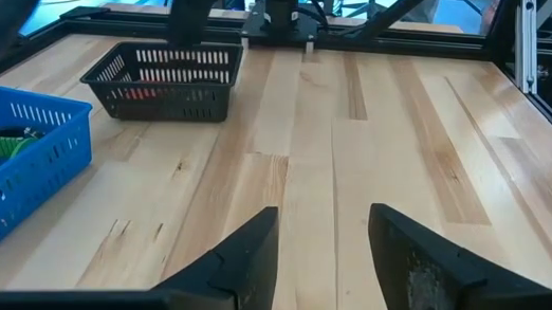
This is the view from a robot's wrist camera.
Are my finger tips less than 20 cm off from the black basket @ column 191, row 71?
No.

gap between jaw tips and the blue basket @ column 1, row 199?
Around 25.2 cm.

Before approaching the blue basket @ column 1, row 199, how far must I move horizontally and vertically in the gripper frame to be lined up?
Left by 21.7 cm, down by 5.2 cm.

